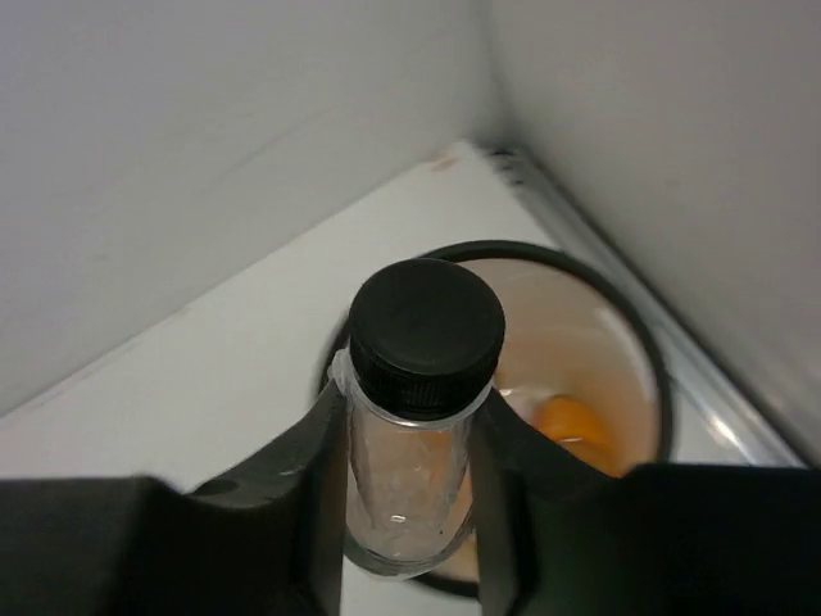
the black cap near (426, 320) sideways distance from gripper (mm): right 4
